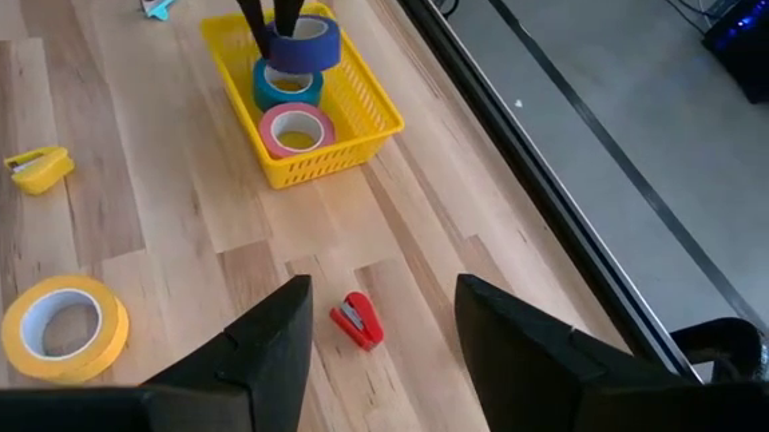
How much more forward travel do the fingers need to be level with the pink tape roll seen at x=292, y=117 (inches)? 10.5 in.
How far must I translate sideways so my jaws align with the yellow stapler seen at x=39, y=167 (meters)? 0.225 m left.
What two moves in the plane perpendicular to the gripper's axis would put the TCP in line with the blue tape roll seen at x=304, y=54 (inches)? 1.7 in left, 2.2 in up.
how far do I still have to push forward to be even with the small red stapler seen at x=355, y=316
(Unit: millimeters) 159 mm.
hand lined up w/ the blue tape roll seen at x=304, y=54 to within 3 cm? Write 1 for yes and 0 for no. 0
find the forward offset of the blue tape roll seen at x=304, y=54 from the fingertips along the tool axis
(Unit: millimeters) 254 mm.
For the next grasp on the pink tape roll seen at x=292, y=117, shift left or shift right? Left.
